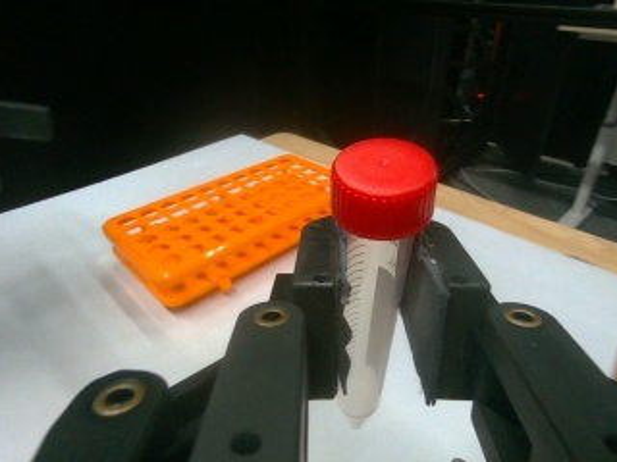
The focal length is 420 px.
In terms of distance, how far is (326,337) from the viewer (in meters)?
0.076

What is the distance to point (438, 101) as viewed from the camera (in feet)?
5.207

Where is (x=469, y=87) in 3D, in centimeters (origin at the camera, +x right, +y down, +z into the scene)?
(78.0, -69.4, 197.9)

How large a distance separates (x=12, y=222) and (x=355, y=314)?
0.555 meters

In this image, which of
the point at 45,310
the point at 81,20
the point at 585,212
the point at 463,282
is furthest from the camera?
the point at 585,212

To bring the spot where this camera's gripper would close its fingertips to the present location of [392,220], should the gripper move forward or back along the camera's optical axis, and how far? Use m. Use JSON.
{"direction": "back", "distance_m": 0.034}

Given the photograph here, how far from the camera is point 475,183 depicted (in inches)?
74.70

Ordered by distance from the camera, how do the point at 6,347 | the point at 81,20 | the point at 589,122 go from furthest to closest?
the point at 589,122
the point at 81,20
the point at 6,347

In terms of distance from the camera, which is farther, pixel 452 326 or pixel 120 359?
pixel 120 359

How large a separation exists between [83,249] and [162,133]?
0.826 m

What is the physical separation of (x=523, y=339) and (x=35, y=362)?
37.3cm

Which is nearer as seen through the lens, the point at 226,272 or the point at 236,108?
the point at 226,272

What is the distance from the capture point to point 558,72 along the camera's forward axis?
143.8 centimetres

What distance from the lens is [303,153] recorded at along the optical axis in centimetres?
70.3

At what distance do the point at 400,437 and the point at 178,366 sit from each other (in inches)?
6.70

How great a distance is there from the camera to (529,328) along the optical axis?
62 mm

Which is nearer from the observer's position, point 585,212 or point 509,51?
point 585,212

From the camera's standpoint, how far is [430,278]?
0.253 ft

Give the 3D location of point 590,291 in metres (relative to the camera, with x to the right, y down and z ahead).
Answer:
(0.261, 0.056, 0.371)

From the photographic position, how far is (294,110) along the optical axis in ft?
5.715

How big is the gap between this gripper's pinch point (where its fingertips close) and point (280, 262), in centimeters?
31.8

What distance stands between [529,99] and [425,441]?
175.0cm

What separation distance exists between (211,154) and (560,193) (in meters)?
1.702

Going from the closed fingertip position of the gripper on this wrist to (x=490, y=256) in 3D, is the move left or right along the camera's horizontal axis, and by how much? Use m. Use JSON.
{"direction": "right", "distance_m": 0.173}

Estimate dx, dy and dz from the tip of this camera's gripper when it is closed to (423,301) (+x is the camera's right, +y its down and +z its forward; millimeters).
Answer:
(8, 8, -29)

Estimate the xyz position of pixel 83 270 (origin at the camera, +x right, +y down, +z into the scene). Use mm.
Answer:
(-223, 40, 429)

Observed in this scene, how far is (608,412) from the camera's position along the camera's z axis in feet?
0.151
